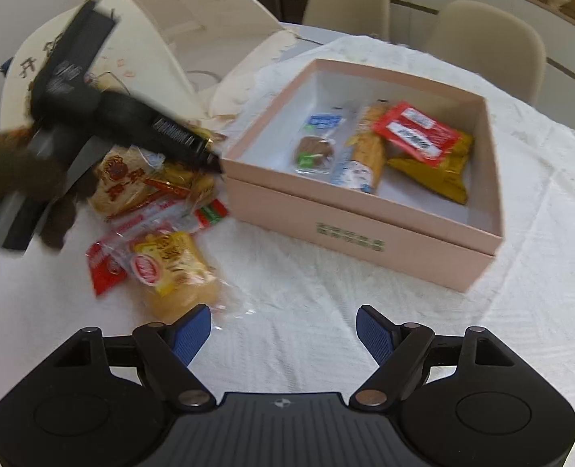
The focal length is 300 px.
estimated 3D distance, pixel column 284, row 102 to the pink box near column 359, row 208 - 15 cm
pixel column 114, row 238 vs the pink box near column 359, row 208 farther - Pixel column 114, row 238
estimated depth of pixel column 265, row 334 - 20 cm
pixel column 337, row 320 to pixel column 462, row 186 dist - 17 cm
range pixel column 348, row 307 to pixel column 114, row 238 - 22 cm
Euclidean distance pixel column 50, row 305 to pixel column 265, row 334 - 22 cm
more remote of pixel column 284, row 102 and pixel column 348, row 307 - Pixel column 284, row 102
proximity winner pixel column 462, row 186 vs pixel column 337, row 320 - Pixel column 337, row 320
